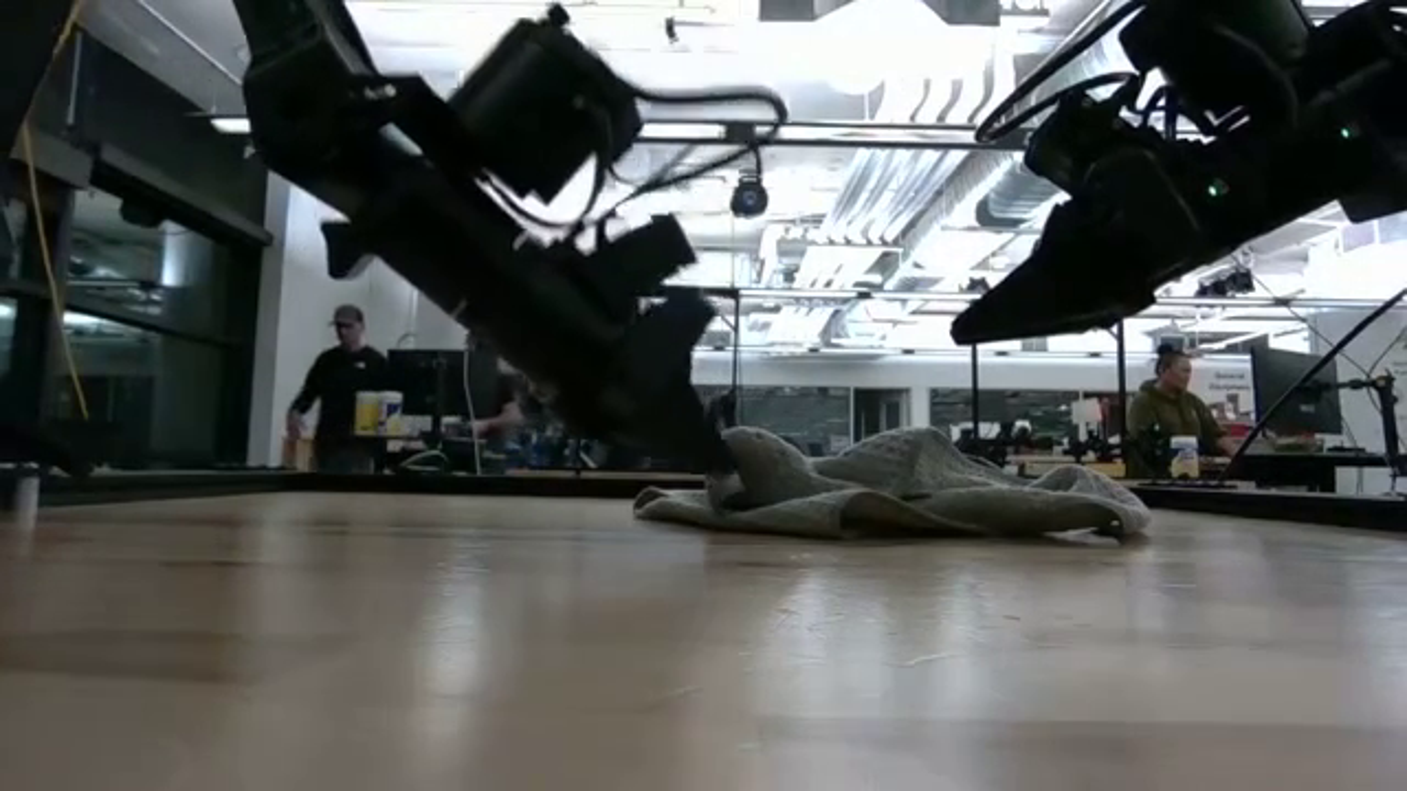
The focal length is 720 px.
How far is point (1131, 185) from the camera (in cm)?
30.2
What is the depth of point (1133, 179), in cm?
30.2
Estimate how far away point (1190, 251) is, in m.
0.296
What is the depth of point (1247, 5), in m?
0.341
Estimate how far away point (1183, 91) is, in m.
0.370
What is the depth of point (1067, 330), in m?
0.413
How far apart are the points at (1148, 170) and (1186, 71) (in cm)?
11.0
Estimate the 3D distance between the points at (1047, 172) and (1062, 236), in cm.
8.0
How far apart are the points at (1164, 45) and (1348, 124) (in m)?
0.090
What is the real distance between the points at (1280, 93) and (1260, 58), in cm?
4.9
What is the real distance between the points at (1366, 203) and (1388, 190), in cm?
1.7
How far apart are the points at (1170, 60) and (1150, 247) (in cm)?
14.1
